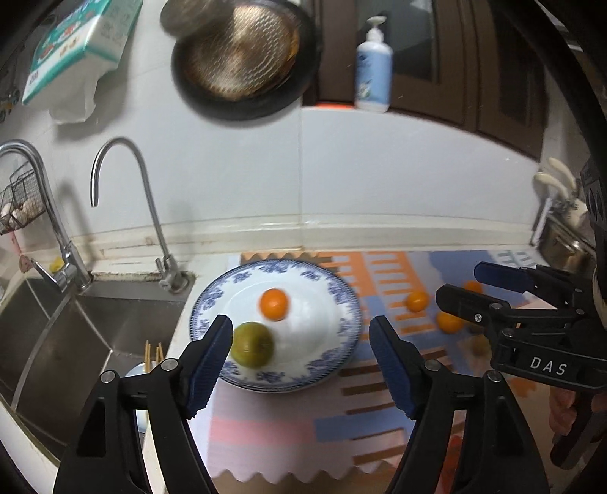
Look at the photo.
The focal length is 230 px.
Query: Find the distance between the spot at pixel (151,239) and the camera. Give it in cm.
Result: ~39.5 centimeters
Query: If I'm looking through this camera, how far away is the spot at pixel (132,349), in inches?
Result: ~9.8 inches
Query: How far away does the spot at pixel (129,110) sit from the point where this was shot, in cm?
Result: ~25.9 centimeters
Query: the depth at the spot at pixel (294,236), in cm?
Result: ~41.4 centimeters
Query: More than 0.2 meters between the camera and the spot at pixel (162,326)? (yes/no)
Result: Yes
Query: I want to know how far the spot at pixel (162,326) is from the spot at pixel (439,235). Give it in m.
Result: ~0.536 meters
